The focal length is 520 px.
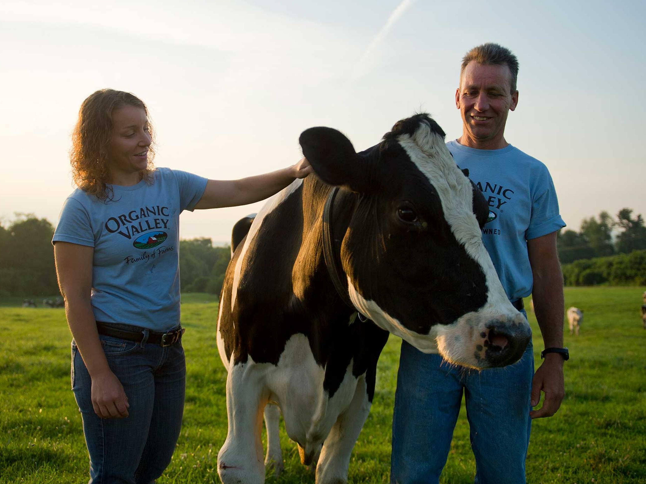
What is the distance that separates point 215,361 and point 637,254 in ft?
178

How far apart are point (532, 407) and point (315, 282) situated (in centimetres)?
145

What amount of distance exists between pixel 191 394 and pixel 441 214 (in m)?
6.23

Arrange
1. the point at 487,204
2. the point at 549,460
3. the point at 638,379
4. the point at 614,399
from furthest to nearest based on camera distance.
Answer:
the point at 638,379 → the point at 614,399 → the point at 549,460 → the point at 487,204

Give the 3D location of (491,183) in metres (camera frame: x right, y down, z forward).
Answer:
(0.92, -0.33, 2.88)

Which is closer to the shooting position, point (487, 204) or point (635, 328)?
point (487, 204)

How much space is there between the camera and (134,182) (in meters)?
2.73

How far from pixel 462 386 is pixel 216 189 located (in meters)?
1.86

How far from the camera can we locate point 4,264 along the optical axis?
5154 cm

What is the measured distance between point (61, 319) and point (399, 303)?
20.0 meters

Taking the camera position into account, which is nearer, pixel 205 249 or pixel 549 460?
pixel 549 460

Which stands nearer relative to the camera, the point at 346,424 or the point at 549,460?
the point at 346,424

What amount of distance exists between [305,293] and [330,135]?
91 centimetres

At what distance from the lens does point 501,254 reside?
111 inches

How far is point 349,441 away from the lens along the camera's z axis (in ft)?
11.5

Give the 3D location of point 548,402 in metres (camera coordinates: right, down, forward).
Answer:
(1.20, 0.86, 2.84)

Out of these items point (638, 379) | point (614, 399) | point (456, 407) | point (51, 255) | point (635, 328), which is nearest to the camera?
point (456, 407)

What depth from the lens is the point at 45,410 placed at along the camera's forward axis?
20.2ft

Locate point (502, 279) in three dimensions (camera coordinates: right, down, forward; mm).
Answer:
(951, 199, 2810)

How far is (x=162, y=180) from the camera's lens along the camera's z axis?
2.88m

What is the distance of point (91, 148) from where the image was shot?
2538mm

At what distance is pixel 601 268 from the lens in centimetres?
5638

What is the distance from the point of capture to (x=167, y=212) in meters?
2.79
